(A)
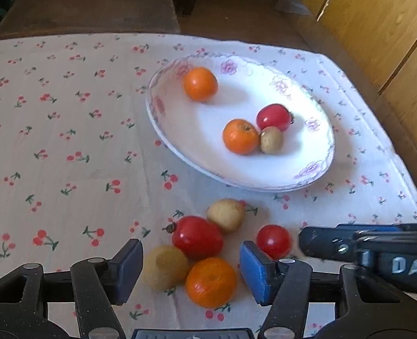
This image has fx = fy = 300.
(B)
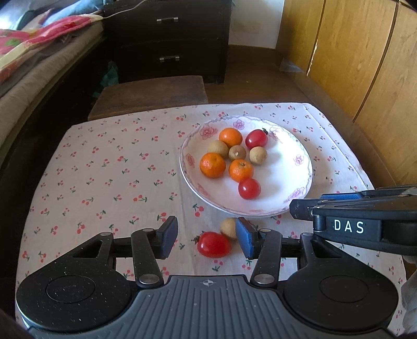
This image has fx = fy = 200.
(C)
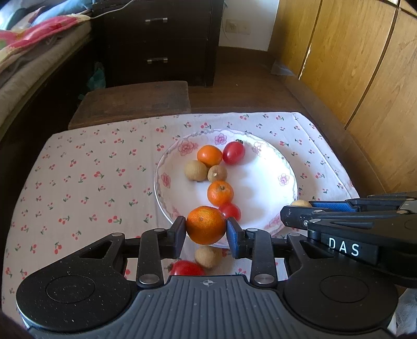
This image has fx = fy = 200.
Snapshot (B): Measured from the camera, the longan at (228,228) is 208 mm away.
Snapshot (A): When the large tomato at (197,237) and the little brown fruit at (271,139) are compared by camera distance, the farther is the little brown fruit.
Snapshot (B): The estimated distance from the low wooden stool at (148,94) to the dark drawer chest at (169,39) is 512 mm.
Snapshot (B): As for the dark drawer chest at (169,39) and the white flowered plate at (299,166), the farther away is the dark drawer chest.
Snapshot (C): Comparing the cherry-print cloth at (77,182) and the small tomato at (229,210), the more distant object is the cherry-print cloth.
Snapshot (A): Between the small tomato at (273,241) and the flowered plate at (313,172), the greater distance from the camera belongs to the flowered plate.
